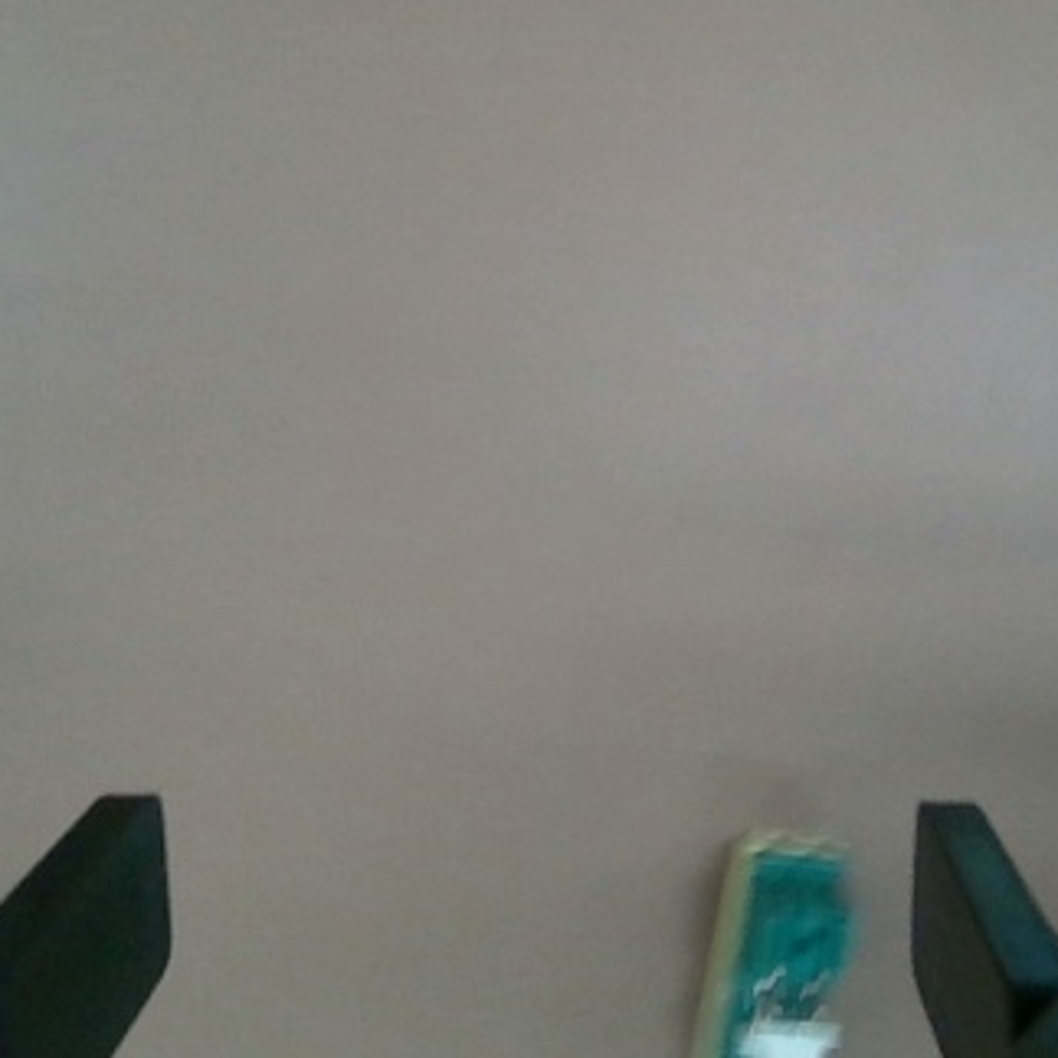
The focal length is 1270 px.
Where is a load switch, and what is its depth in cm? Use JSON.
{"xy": [777, 974], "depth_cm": 56.5}
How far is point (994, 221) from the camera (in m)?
0.619
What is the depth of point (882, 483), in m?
0.611
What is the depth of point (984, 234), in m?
0.618
